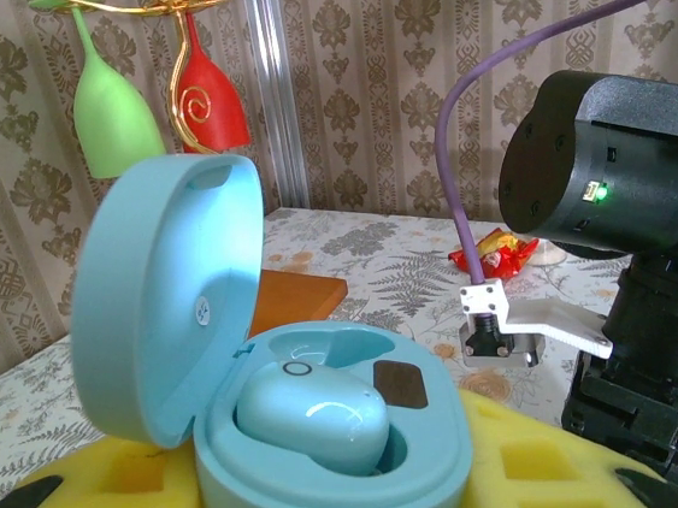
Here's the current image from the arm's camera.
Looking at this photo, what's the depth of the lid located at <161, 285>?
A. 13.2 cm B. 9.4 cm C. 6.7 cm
C. 6.7 cm
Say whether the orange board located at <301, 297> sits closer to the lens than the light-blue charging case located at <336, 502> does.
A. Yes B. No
B. No
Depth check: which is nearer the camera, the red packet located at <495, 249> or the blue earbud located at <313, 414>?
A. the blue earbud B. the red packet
A. the blue earbud
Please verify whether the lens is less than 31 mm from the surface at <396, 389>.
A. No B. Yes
A. No
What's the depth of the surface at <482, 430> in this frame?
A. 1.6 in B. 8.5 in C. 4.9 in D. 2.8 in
D. 2.8 in
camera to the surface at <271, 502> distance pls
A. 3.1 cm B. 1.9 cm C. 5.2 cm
C. 5.2 cm
